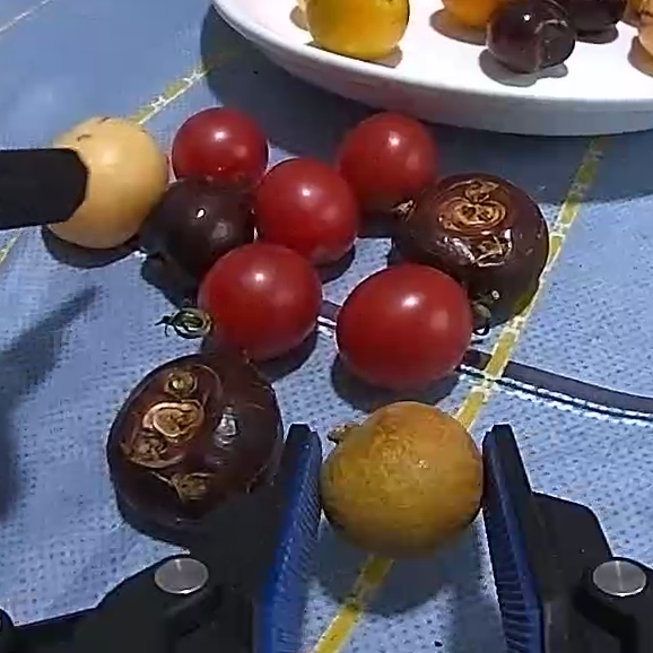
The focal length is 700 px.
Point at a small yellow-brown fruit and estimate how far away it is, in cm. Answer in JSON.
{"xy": [402, 493], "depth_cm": 10.9}
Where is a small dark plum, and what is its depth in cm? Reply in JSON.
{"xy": [202, 221], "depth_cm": 18.0}
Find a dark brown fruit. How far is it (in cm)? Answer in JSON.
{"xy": [193, 440], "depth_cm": 13.4}
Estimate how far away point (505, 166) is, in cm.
23.0
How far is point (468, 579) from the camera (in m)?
0.14
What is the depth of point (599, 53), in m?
0.27
